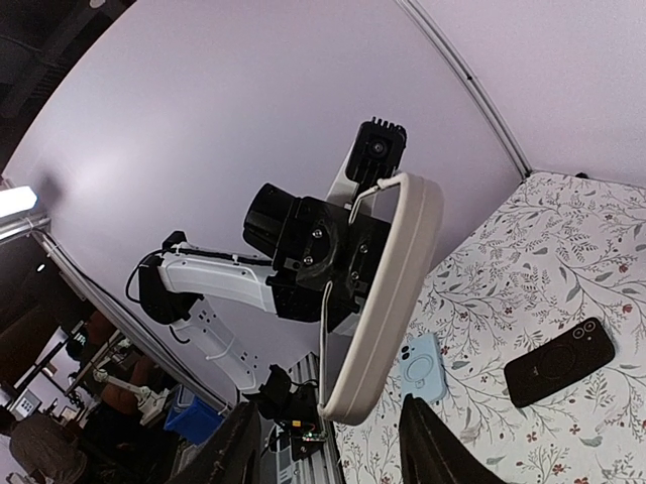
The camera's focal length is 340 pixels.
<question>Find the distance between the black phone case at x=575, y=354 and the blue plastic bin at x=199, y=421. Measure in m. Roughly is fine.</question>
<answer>roughly 0.88 metres</answer>
